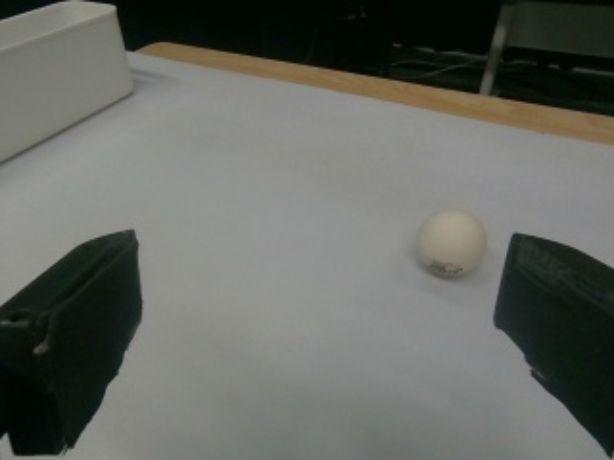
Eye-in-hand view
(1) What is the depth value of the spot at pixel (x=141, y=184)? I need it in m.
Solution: It's roughly 0.346 meters from the lens.
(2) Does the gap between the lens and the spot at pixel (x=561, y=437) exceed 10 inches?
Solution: no
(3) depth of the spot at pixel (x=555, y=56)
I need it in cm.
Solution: About 184.5 centimeters.
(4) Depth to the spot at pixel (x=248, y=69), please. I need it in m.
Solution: Somewhere near 0.570 meters.
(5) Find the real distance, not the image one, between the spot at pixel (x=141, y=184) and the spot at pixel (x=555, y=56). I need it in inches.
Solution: roughly 80.3 inches
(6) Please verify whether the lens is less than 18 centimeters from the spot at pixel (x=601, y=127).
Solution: no
